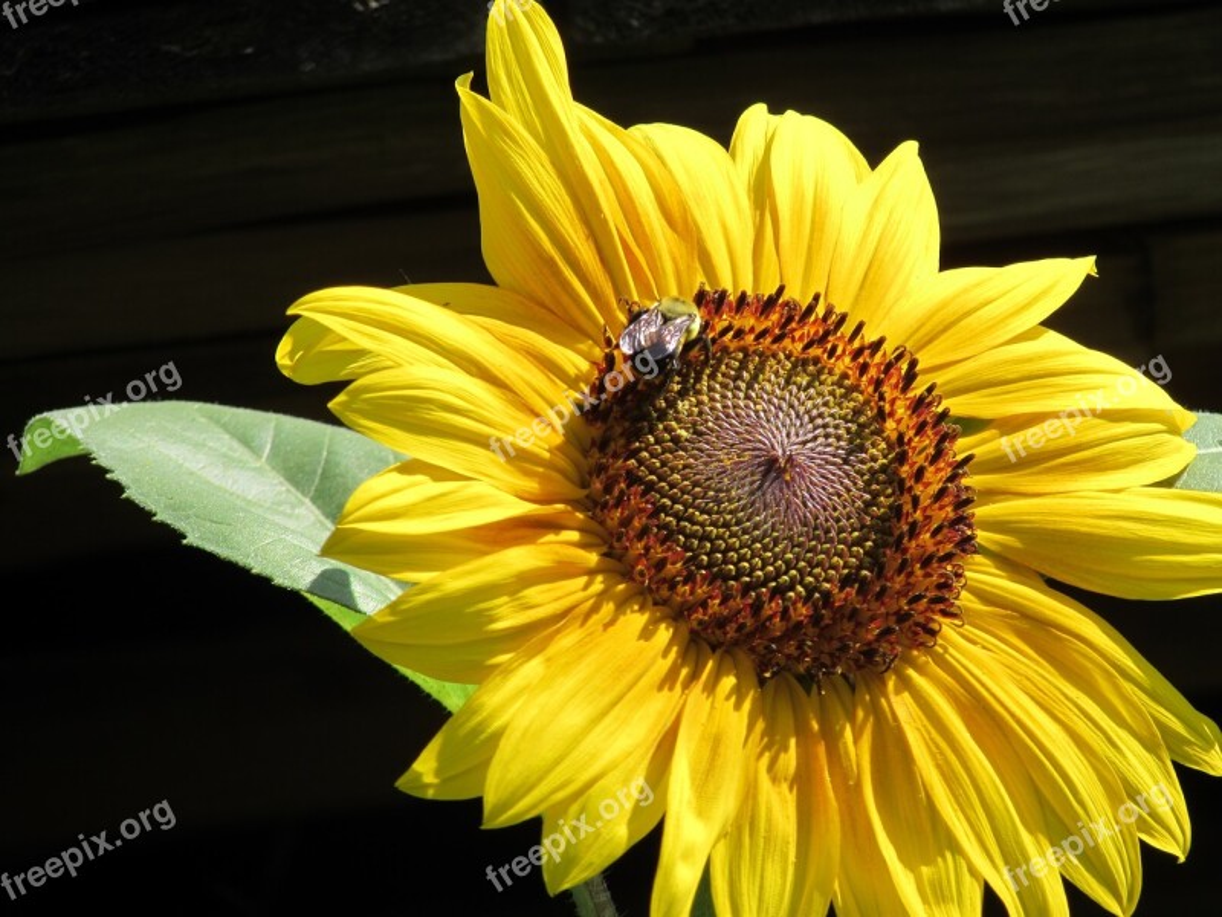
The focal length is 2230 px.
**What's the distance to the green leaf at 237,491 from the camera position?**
~409 mm.

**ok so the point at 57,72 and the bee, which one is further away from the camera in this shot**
The point at 57,72.

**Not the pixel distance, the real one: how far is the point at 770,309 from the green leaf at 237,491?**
~103 mm.

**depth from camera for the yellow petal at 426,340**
~358 mm.

